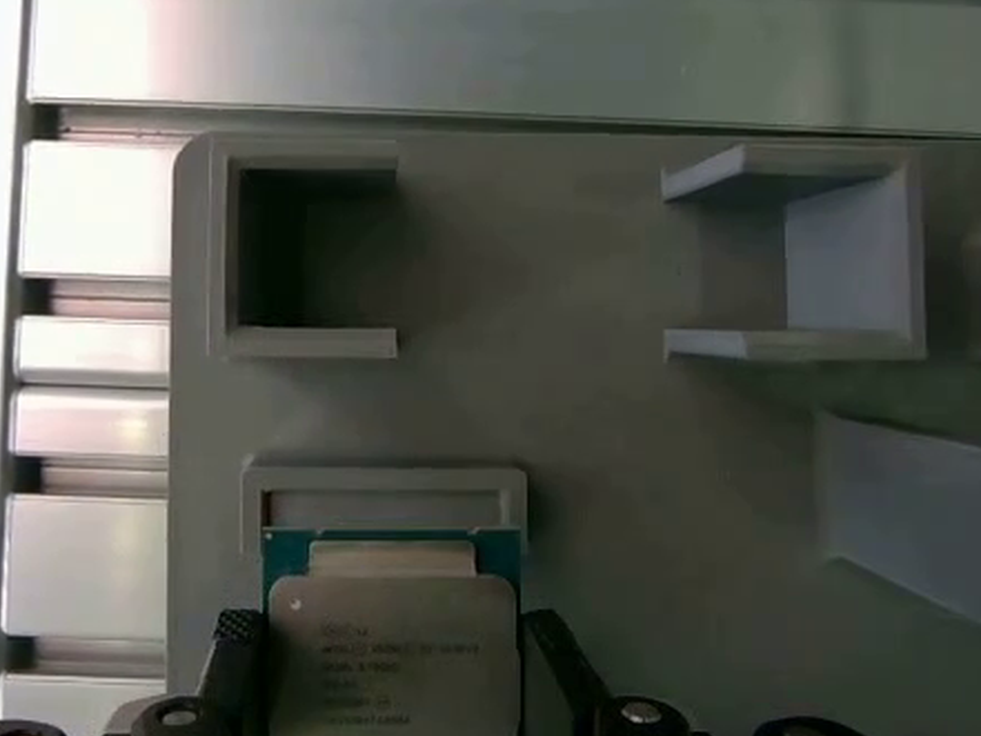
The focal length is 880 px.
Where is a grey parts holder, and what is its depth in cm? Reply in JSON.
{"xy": [813, 230], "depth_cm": 18.2}
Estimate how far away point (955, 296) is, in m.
0.19
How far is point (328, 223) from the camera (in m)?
0.19
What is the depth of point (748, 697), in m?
0.19
